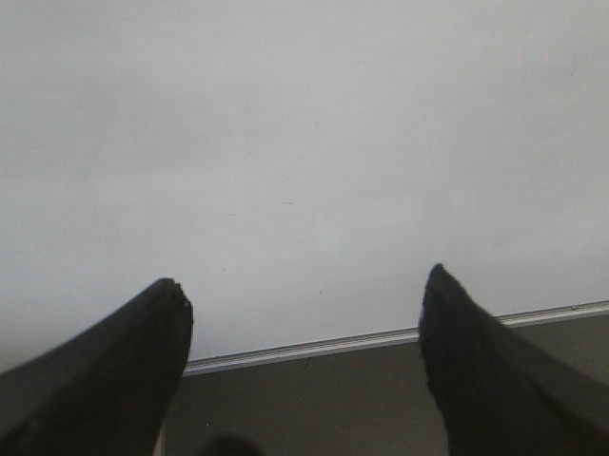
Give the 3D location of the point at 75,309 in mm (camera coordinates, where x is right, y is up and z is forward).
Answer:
(-196, -88, 402)

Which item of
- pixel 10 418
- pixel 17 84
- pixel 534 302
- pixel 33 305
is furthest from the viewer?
pixel 534 302

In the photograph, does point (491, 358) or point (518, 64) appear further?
point (518, 64)

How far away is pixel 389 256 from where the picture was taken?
41.1cm

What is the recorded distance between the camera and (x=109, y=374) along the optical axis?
7.8cm

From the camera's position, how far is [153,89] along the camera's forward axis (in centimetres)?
31.9

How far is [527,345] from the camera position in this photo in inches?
3.25

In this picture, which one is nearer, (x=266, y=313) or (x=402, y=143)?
(x=402, y=143)

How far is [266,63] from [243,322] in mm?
236

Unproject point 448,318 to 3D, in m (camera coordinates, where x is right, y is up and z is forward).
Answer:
(0.030, -0.024, 0.099)

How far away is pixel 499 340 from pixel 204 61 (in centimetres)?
27.9

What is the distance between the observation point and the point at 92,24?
0.295 m

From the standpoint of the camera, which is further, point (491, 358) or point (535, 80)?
point (535, 80)

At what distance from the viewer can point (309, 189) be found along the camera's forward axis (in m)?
0.371

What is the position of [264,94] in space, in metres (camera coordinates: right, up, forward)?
(-0.029, 0.079, 0.328)

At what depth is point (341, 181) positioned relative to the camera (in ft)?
1.214

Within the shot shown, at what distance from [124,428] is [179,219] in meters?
0.298

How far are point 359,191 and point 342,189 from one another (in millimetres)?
14

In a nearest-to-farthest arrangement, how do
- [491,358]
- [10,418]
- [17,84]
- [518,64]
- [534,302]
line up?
1. [10,418]
2. [491,358]
3. [17,84]
4. [518,64]
5. [534,302]

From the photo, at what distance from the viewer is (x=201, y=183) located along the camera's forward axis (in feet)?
1.175

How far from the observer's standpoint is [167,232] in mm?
376

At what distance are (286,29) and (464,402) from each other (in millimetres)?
270

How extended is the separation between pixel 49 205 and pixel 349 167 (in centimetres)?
22.9
